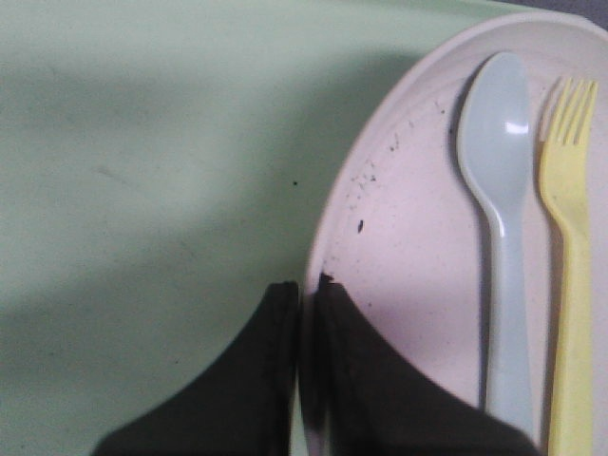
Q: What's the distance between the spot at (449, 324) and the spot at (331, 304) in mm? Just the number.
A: 83
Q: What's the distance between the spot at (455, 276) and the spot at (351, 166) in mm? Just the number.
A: 68
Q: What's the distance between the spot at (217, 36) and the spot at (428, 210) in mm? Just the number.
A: 112
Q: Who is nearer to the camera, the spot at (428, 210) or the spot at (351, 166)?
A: spot at (351, 166)
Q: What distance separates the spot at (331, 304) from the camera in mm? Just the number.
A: 106
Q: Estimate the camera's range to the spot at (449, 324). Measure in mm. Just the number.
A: 171
